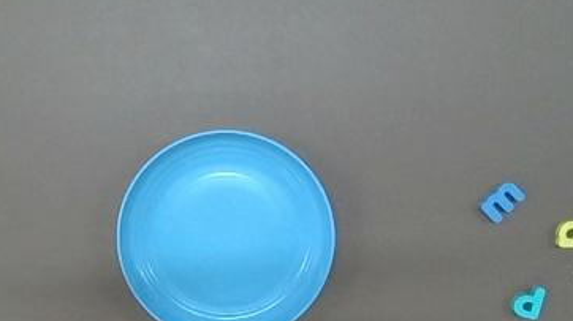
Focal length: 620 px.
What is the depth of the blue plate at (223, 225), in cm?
56.0
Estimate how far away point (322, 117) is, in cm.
56.1
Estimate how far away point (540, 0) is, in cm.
54.0
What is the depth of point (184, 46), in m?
0.56
